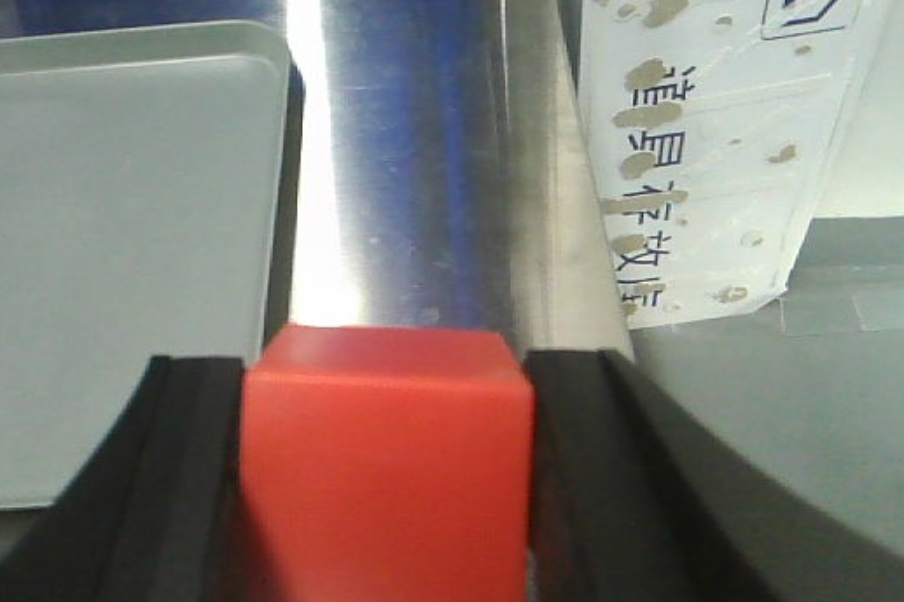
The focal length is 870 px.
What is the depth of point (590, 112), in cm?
92.2
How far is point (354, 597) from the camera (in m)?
0.10
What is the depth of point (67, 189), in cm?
39.0
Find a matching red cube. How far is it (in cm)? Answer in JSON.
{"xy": [387, 478], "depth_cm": 9.5}
